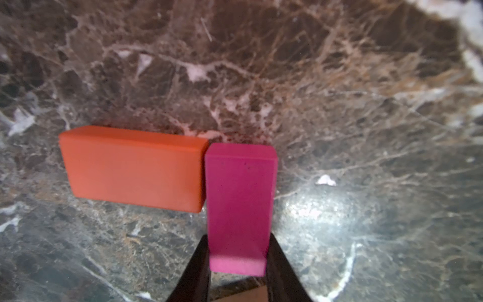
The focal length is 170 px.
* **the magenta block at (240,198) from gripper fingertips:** 3.8 cm
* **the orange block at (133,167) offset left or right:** 4.4 cm to the left
